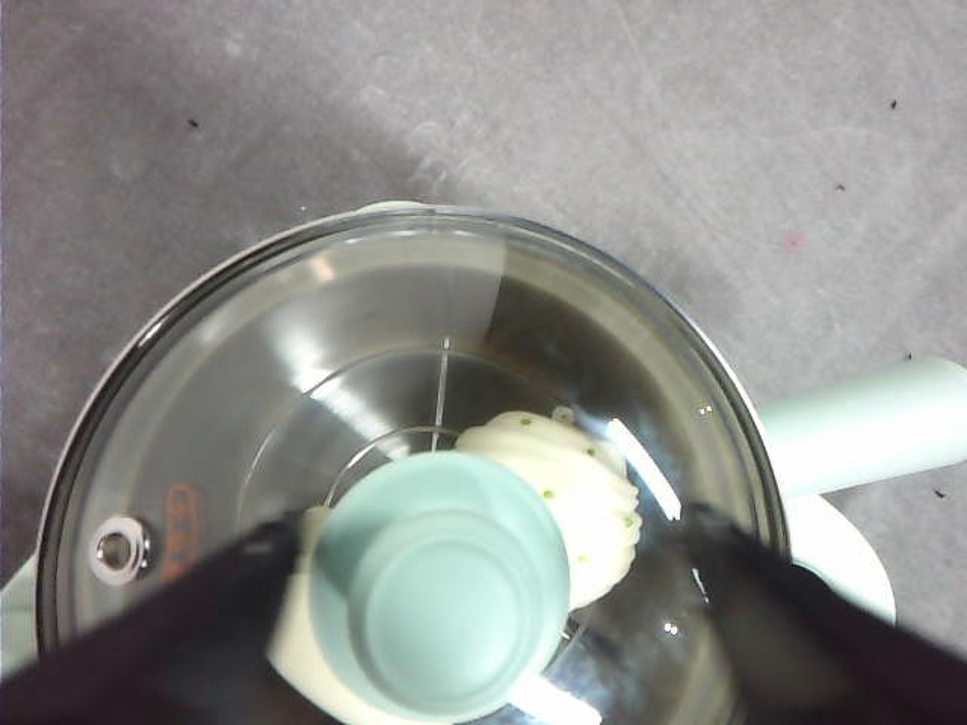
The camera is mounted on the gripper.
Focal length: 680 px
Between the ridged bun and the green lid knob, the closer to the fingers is the green lid knob.
